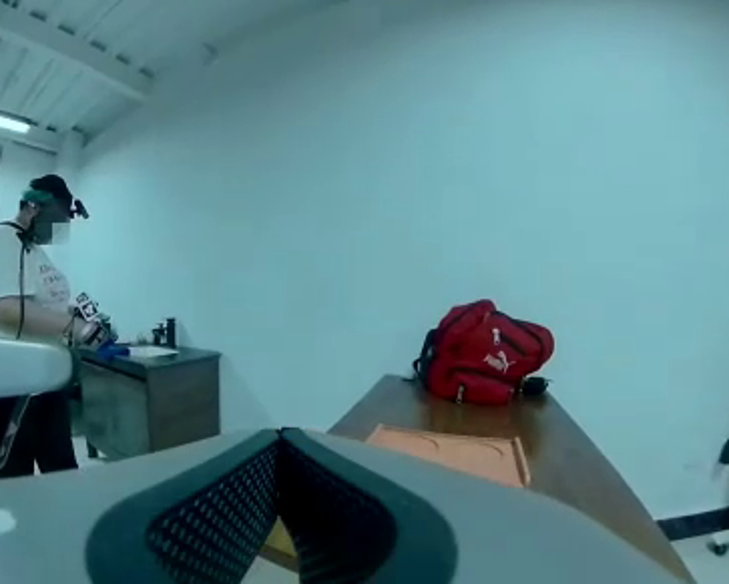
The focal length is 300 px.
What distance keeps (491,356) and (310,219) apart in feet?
3.009

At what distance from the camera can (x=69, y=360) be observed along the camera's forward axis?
0.110m

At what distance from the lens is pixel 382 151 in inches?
49.14

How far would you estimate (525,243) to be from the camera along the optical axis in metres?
1.099

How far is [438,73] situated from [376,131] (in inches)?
15.04

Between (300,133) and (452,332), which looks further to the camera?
(300,133)

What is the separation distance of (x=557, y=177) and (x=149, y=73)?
272.4 centimetres

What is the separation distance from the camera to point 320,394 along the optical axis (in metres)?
1.301

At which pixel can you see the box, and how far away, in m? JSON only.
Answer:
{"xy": [454, 450], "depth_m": 0.459}

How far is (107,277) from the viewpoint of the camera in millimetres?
1808

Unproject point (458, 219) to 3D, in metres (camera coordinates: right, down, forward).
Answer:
(0.365, -0.272, 1.167)

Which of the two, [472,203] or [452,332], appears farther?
[472,203]

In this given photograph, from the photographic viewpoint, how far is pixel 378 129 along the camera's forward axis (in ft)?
4.108

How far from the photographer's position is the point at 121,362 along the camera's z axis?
1098 millimetres

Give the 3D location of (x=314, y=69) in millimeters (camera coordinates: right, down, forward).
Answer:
(-203, -1147, 1344)

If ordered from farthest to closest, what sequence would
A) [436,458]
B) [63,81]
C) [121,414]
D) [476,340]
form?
[63,81]
[121,414]
[476,340]
[436,458]

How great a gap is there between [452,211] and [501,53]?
75.1 centimetres

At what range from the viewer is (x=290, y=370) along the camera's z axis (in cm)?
134.7
